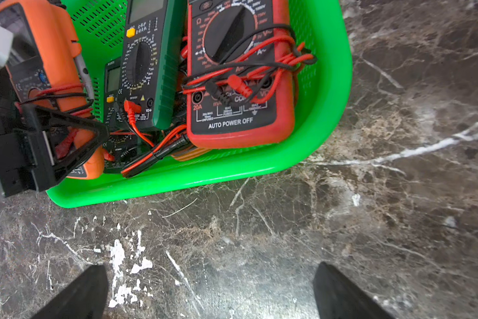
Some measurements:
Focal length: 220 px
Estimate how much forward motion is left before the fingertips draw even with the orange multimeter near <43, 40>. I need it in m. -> 0.17 metres
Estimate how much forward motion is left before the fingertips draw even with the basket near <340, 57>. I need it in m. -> 0.09 metres
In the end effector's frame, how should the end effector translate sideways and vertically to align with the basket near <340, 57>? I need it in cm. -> 9 centimetres to the right, 8 centimetres up
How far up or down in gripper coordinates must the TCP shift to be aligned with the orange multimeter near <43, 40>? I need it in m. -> 0.08 metres up
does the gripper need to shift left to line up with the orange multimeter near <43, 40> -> yep
